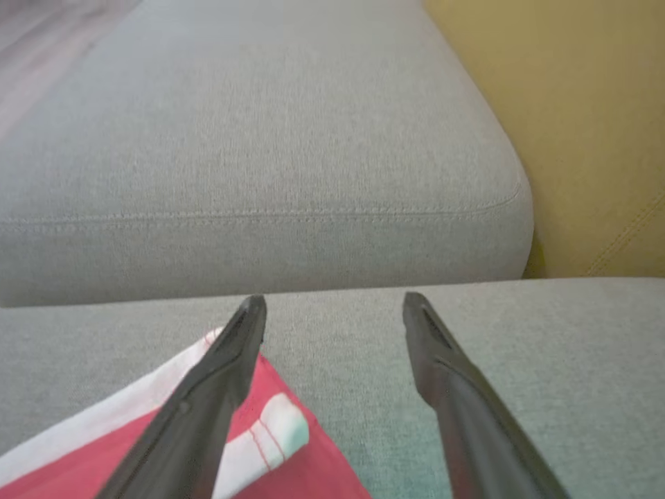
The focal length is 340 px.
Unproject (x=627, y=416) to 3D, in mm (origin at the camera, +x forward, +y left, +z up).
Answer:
(140, -129, -72)

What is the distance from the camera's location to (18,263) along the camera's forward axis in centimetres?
28.0

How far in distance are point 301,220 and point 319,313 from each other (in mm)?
110

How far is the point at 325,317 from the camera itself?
187 millimetres

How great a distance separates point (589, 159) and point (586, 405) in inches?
10.27

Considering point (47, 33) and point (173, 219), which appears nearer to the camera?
point (173, 219)

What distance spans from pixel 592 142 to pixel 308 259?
0.28 meters

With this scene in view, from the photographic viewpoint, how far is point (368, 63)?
1.318 feet

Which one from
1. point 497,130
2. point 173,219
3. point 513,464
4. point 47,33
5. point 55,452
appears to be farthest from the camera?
point 47,33

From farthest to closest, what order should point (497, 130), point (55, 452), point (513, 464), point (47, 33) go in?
point (47, 33)
point (497, 130)
point (55, 452)
point (513, 464)

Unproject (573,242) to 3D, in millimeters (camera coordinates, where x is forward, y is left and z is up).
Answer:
(345, -243, 7)

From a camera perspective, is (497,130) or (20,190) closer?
(20,190)

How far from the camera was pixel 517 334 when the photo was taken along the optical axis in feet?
0.58

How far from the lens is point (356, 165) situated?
29.4 centimetres

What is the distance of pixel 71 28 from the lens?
155.1 cm

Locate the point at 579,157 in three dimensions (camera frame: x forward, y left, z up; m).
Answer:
(0.325, -0.232, 0.086)

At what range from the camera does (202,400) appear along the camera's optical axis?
0.219 feet

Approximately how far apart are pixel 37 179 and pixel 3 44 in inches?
73.46

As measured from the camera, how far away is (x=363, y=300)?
20.2cm

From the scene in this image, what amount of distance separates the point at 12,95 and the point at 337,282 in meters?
1.48

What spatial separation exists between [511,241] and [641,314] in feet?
0.43

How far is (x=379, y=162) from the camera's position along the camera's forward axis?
0.30m

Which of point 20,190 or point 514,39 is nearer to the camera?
point 20,190
